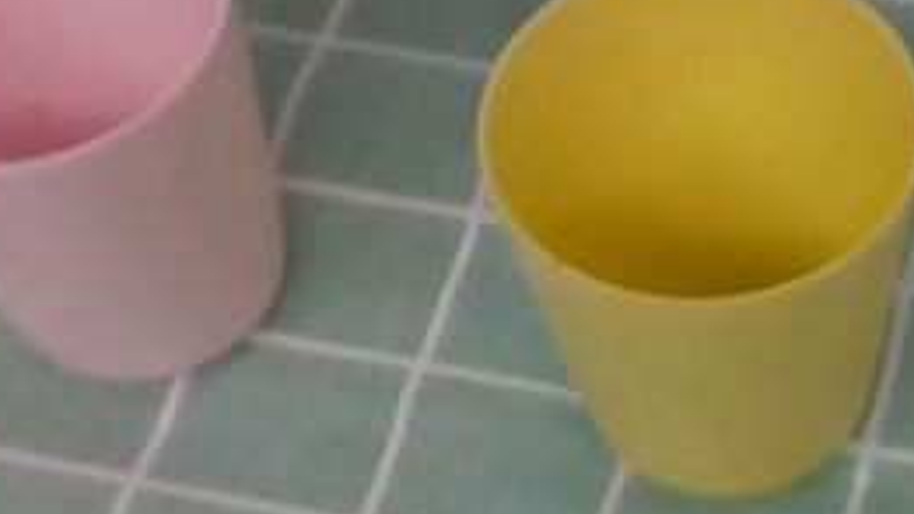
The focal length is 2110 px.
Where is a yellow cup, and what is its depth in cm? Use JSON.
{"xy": [709, 222], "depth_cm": 43.6}
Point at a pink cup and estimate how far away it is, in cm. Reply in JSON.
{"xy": [43, 96], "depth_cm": 43.9}
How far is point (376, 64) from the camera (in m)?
0.487
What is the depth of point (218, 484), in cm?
43.6
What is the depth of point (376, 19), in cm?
49.3
